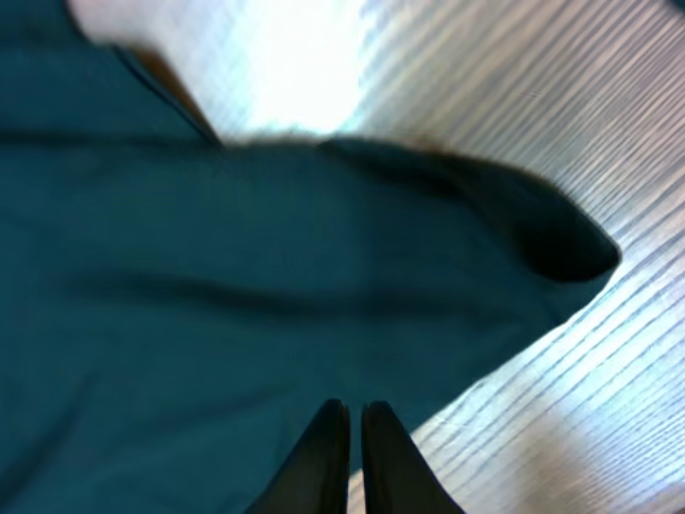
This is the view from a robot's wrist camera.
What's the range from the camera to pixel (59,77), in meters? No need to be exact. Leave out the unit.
0.22
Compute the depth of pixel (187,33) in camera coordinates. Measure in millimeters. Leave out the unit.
208
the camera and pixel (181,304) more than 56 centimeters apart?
No
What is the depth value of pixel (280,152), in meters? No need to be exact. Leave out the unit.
0.22
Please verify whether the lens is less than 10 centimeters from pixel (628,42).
No
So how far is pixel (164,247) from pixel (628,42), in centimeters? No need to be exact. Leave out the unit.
24
